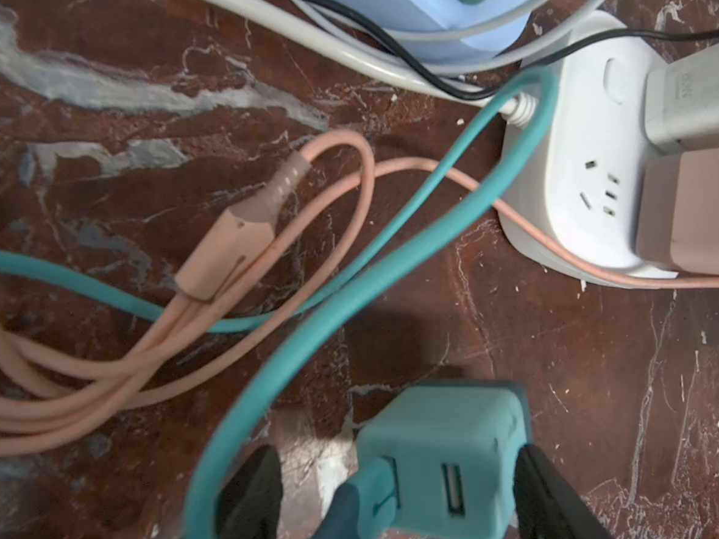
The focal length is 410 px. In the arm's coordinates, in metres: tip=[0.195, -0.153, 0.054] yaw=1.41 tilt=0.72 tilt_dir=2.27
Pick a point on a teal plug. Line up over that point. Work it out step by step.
Teal plug: at (442, 466)
Going straight down, the gripper lands at: (369, 449)
Gap right in the picture: about 0.014 m
Gap up in the picture: about -0.003 m
Picture right, in the arm's axes = (cos(yaw), sin(yaw)) = (cos(1.41), sin(1.41)) = (0.160, 0.987)
Picture up, in the arm's axes = (-sin(yaw), cos(yaw)) = (-0.987, 0.160)
Move = gap right * picture right + gap up * picture up = 0.014 * (0.160, 0.987) + (-0.003) * (-0.987, 0.160) = (0.005, 0.013) m
Target = tip + move = (0.195, -0.153) + (0.005, 0.013) = (0.200, -0.140) m
Distance to move = sqrt(0.005^2 + 0.013^2) = 0.014 m
Lined up already (within 0.02 m)? 0.014 < 0.02, so yes
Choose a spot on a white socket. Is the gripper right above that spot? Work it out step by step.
White socket: at (575, 169)
Going straight down, the gripper lands at: (369, 449)
Gap right in the picture: about 0.088 m
Gap up in the picture: about 0.077 m
Picture right, in the arm's axes = (cos(yaw), sin(yaw)) = (cos(1.41), sin(1.41)) = (0.160, 0.987)
Picture up, in the arm's axes = (-sin(yaw), cos(yaw)) = (-0.987, 0.160)
Move = gap right * picture right + gap up * picture up = 0.088 * (0.160, 0.987) + 0.077 * (-0.987, 0.160) = (-0.062, 0.099) m
Target = tip + move = (0.195, -0.153) + (-0.062, 0.099) = (0.133, -0.054) m
Distance to move = sqrt((-0.062)^2 + 0.099^2) = 0.117 m
Lined up (within 0.02 m)? 0.117 >= 0.02, so no
